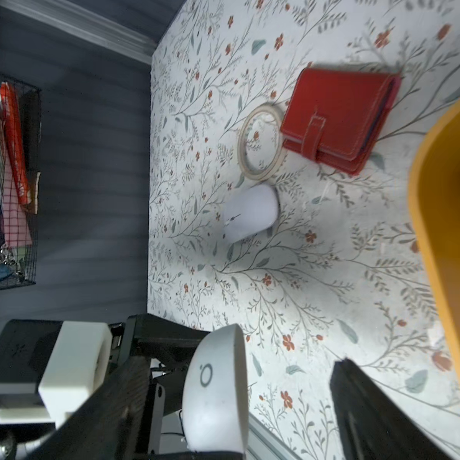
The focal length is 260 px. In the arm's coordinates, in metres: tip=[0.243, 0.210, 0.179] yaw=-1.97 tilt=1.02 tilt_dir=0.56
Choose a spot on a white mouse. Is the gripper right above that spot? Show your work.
White mouse: pixel (250, 209)
Going straight down, the gripper lands at: (422, 302)
Error right in the image ≈ -0.181 m
Error up in the image ≈ 0.080 m
Image right, in the arm's axes = (cos(yaw), sin(yaw)) = (cos(-1.97), sin(-1.97)) = (-0.389, -0.921)
Image up, in the arm's axes = (-sin(yaw), cos(yaw)) = (0.921, -0.389)
Move = error right * image right + error up * image up = -0.181 * (-0.389, -0.921) + 0.080 * (0.921, -0.389) = (0.144, 0.136) m
New position = tip + move = (0.243, 0.210) + (0.144, 0.136) = (0.387, 0.346) m
Distance to move = sqrt(0.144^2 + 0.136^2) = 0.198 m
Lined up (within 0.02 m)? 0.198 >= 0.02, so no
